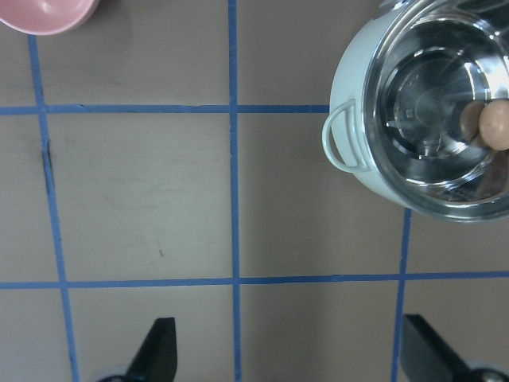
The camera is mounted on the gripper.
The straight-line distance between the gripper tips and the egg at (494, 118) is 40 centimetres.
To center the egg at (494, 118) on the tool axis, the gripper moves 26 centimetres to the right and 11 centimetres up.
